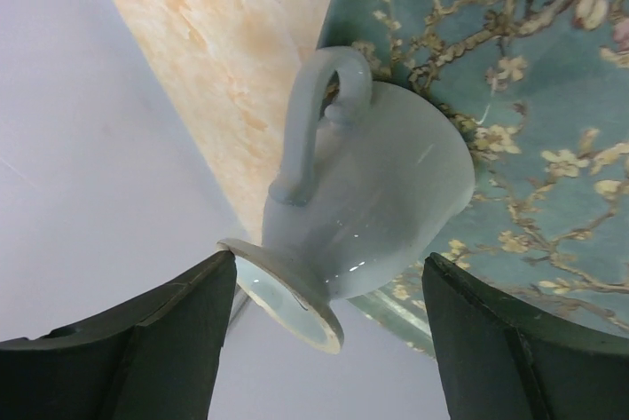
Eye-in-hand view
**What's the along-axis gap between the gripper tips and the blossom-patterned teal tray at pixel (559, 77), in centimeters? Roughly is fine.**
3

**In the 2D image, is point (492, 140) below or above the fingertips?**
above

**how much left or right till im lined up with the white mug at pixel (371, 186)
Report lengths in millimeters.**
17 right

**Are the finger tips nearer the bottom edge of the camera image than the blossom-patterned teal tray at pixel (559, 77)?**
yes

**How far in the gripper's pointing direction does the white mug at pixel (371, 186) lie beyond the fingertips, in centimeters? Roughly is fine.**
2

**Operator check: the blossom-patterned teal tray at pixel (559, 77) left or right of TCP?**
right

